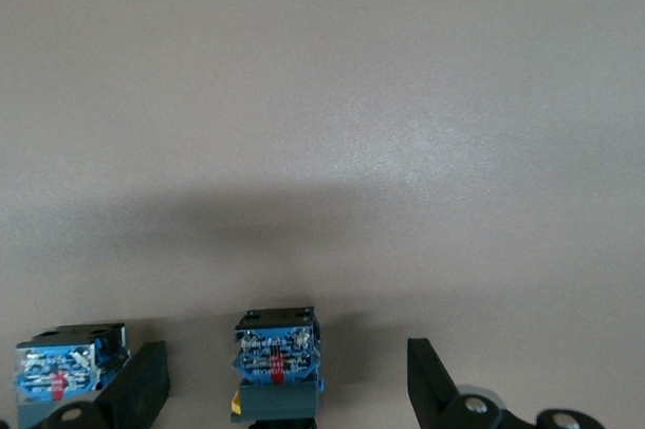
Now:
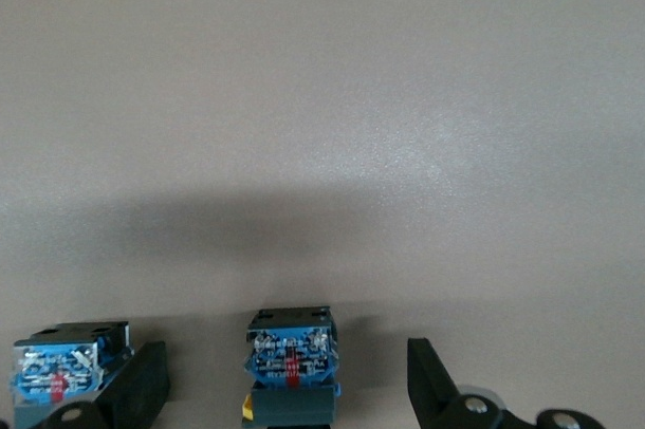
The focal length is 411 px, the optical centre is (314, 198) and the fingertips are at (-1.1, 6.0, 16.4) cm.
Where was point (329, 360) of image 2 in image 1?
[311, 358]
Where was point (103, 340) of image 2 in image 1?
[99, 341]
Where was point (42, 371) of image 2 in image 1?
[43, 371]
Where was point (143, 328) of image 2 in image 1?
[138, 329]
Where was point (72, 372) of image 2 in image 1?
[71, 372]
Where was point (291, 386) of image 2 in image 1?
[276, 382]
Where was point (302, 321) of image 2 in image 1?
[286, 322]
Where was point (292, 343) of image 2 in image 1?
[277, 342]
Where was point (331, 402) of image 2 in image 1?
[314, 397]
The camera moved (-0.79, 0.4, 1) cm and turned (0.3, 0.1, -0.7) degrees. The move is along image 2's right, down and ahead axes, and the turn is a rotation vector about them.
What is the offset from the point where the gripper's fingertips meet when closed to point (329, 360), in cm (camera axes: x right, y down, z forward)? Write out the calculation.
Same point in image 1: (311, 358)
Lens distortion: small
Corrected for the turn = (311, 358) rotated by (-0.3, -0.1, 0.7) degrees = (308, 360)
Parallax in x = 308 - 329 = -21 px
Pixels from centre = 308 - 314 = -6 px
Depth = (focal length × move right - pixels from centre × move ahead) / parallax = (411 × (-0.79) - (-6) × 1) / (-21) = (-324.69 - (-6)) / (-21) = -318.69 / (-21) = 15.2 cm
Right of the camera = (x - centre x) × depth / focal length = (329 - 314) × 15.2 / 411 = 0.6 cm
Down from the camera = (y - centre y) × depth / focal length = (360 - 198) × 15.2 / 411 = 6.0 cm
Offset = (right, down, depth) - fingertips = (0.6, 6.0, 15.2) - (-1.1, 6.0, 16.4) = (1.7, 0.0, -1.2) cm
Is that point where the fingertips would close? yes
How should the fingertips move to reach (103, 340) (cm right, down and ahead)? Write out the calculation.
Same point in image 1: (99, 341)
Lens distortion: small
Corrected for the turn = (99, 341) rotated by (-0.3, -0.1, 0.7) degrees = (96, 341)
Parallax in x = 96 - 103 = -7 px, too small to triangulate
Depth ≈ 17.2 cm
Right of the camera ≈ -9.0 cm
Down from the camera ≈ 6.0 cm
Offset = (right, down, depth) - fingertips = (-9.0, 6.0, 17.2) - (-1.1, 6.0, 16.4) = (-7.9, 0.0, 0.8) cm
Is that point where the fingertips would close? no
